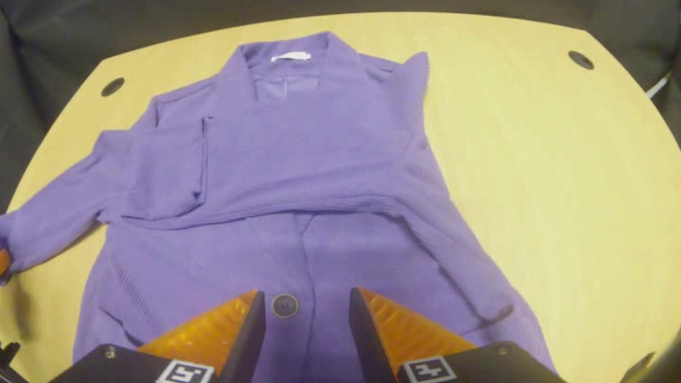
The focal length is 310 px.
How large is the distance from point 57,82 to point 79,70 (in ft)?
0.426

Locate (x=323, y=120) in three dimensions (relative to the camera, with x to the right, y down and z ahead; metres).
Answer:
(-0.017, -0.081, 0.295)

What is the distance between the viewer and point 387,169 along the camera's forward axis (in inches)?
9.92

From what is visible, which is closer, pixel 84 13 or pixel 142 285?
pixel 142 285

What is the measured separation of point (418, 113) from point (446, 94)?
0.281 ft

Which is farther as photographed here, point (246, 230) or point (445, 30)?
point (445, 30)

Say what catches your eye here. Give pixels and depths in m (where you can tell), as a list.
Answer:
- dark button (284, 304): 0.206 m
- purple cardigan (302, 191): 0.246 m
- pale wooden table (601, 191)

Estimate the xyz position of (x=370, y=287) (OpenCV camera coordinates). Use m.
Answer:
(0.024, 0.081, 0.212)

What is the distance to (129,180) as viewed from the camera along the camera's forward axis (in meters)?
0.266

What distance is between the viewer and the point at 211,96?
34.9 centimetres

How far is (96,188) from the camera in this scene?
0.944ft

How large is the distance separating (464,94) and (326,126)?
0.181 meters

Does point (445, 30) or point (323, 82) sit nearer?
point (323, 82)

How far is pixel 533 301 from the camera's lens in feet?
0.660

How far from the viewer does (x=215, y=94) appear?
0.345 metres

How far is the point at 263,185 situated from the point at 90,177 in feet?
0.883

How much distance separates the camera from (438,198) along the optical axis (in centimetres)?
23.7

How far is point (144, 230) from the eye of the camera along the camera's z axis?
24.5 cm
